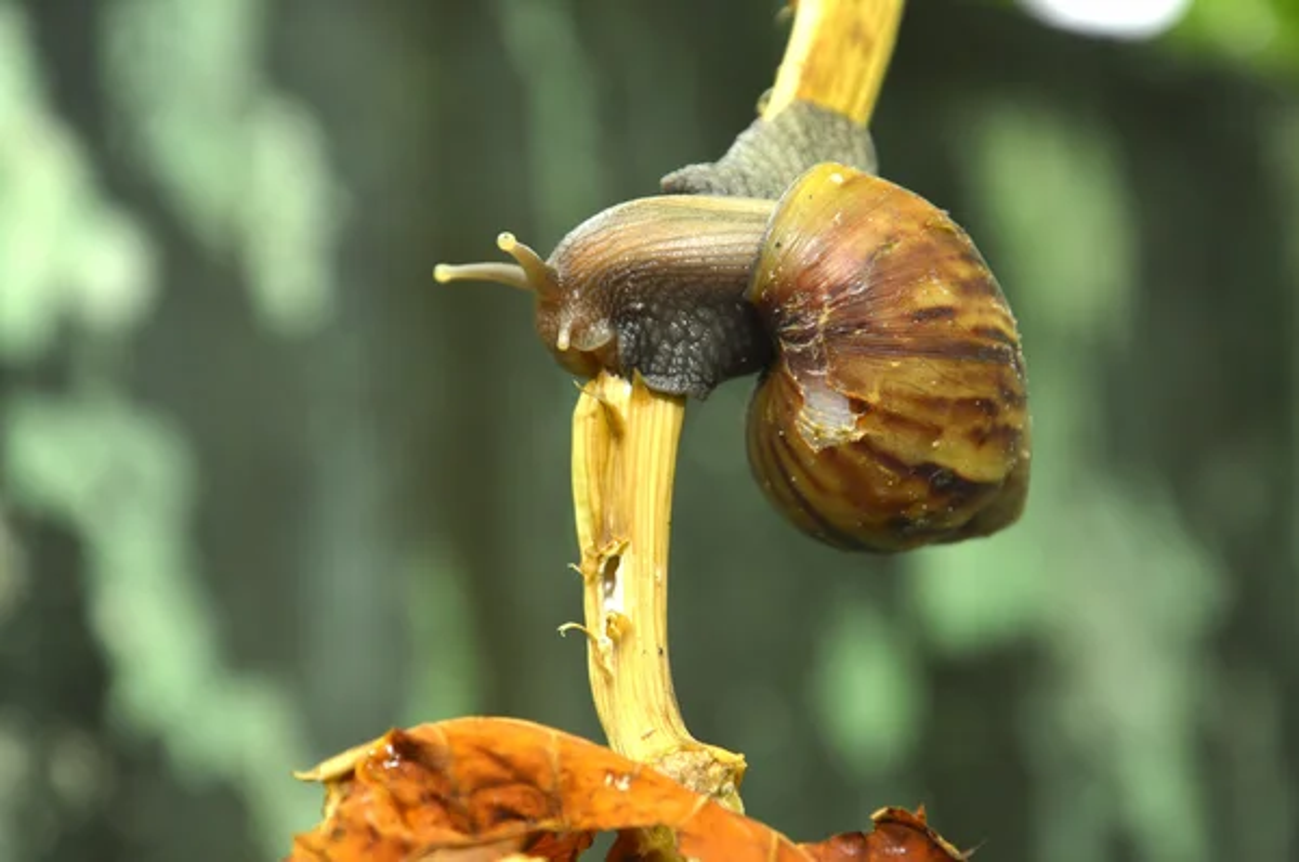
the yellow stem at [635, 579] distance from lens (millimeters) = 276
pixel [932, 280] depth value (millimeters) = 274
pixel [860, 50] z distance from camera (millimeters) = 307
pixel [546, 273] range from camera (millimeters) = 282
